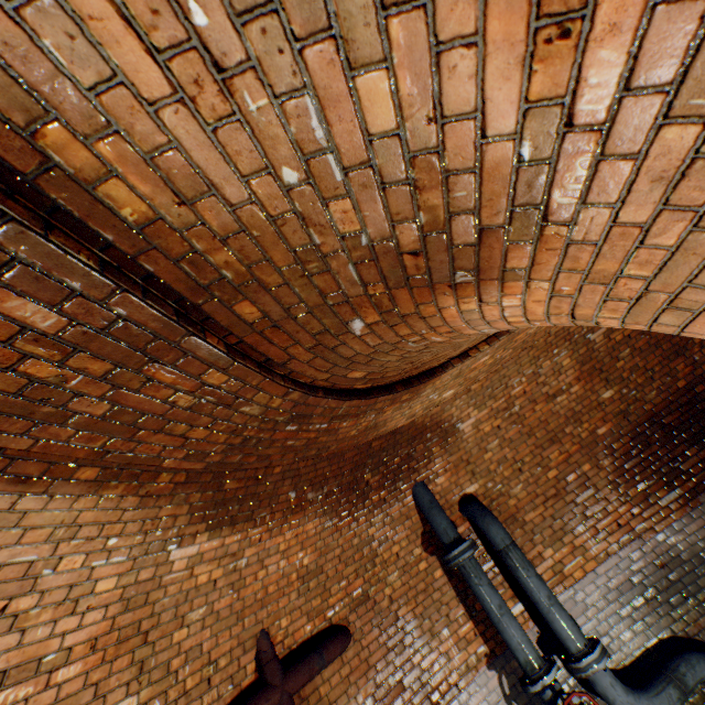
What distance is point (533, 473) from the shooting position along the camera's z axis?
500 cm

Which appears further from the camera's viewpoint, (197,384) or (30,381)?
(197,384)

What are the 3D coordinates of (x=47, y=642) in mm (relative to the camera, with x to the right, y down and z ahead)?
(-1688, 1608, 1953)

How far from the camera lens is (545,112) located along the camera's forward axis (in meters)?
0.81

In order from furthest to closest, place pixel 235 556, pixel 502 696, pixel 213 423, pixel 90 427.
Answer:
pixel 502 696 > pixel 235 556 > pixel 213 423 > pixel 90 427

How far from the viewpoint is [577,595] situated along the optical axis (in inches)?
177

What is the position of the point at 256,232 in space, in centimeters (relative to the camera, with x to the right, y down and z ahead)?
(-33, -41, 120)

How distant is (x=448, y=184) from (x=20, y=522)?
7.70 ft

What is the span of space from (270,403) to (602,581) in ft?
16.9

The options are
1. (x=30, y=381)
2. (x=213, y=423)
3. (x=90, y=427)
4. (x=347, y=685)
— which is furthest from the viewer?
(x=347, y=685)

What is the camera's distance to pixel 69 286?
102 cm

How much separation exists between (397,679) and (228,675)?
2.01 m

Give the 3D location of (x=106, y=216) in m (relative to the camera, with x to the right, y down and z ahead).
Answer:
(-0.71, -0.39, 1.02)

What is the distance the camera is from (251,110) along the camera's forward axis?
0.85 m

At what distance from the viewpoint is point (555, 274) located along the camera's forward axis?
1.31 m

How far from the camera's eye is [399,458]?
172 inches

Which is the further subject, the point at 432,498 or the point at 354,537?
the point at 432,498

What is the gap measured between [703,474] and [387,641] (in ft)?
15.1

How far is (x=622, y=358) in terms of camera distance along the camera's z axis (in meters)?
4.94

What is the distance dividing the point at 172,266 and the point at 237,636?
3.46 metres

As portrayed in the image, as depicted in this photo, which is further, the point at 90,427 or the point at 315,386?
the point at 315,386

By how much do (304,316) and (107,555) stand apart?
6.38 ft

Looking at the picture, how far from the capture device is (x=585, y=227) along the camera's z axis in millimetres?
1078
